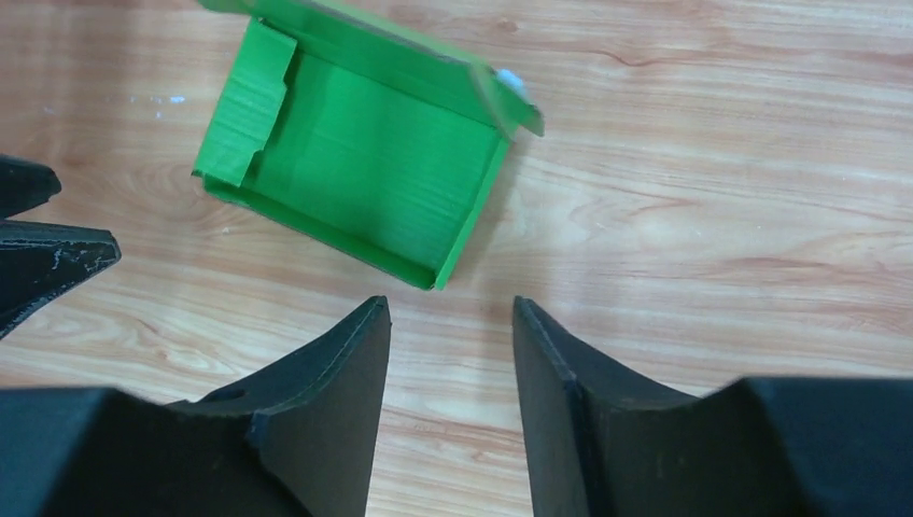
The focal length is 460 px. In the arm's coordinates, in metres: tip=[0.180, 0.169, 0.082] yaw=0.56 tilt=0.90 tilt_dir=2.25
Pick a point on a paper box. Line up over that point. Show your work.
Paper box: at (355, 179)
Going straight down, the gripper lands at: (466, 294)
Gap right in the picture ≈ -0.054 m
Gap up in the picture ≈ 0.057 m
Picture right, in the arm's axes = (cos(yaw), sin(yaw)) = (cos(0.56), sin(0.56)) = (0.847, 0.531)
Picture up, in the arm's axes = (-sin(yaw), cos(yaw)) = (-0.531, 0.847)
Move = gap right * picture right + gap up * picture up = -0.054 * (0.847, 0.531) + 0.057 * (-0.531, 0.847) = (-0.076, 0.020) m
Target = tip + move = (0.180, 0.169) + (-0.076, 0.020) = (0.104, 0.189) m
Distance to move = sqrt((-0.076)^2 + 0.020^2) = 0.079 m
Lined up to begin with (within 0.02 m)? 0.079 >= 0.02, so no
